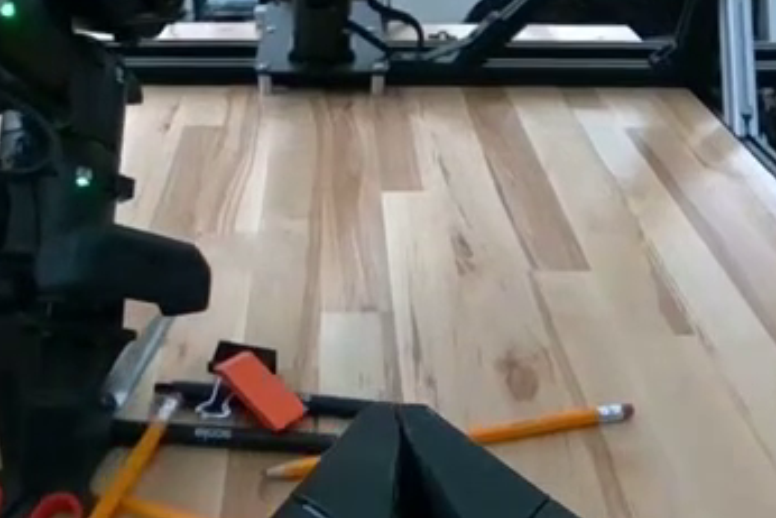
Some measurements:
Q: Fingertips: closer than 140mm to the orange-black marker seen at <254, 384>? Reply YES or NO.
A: NO
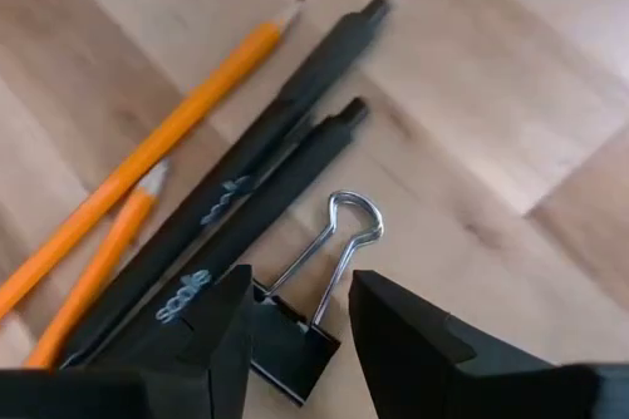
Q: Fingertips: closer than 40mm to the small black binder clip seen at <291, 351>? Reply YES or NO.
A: YES
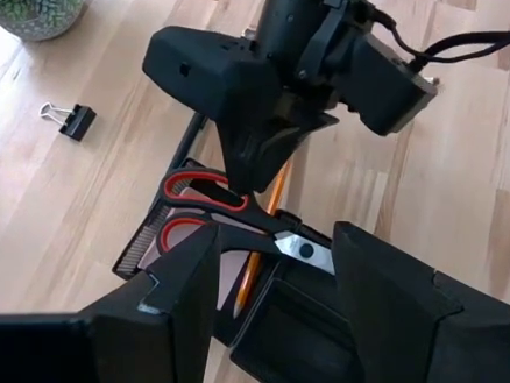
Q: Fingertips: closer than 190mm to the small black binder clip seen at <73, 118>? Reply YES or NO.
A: NO
